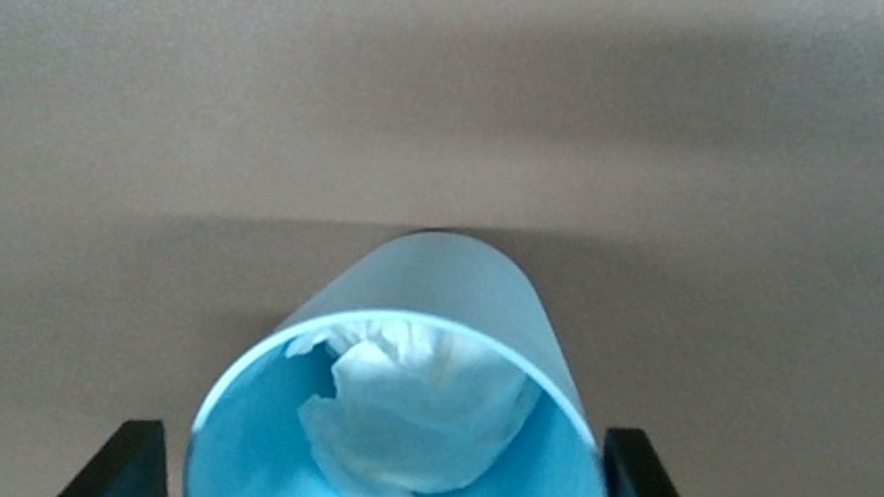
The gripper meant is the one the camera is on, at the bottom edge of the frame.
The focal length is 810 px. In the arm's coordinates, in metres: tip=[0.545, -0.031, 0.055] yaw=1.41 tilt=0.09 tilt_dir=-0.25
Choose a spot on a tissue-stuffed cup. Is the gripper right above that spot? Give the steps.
Tissue-stuffed cup: at (408, 406)
Spot straight below the gripper: (388, 442)
Offset right in the image ≈ 0.005 m
Offset up in the image ≈ 0.008 m
Image right, in the arm's axes = (cos(yaw), sin(yaw)) = (cos(1.41), sin(1.41)) = (0.160, 0.987)
Image up, in the arm's axes = (-sin(yaw), cos(yaw)) = (-0.987, 0.160)
Move = offset right · image right + offset up · image up = 0.005 · (0.160, 0.987) + 0.008 · (-0.987, 0.160) = (-0.007, 0.006) m
New position = tip + move = (0.545, -0.031) + (-0.007, 0.006) = (0.538, -0.025) m
Distance to move = √((-0.007)² + 0.006²) = 0.009 m
Lined up (within 0.02 m)? 0.009 < 0.02, so yes
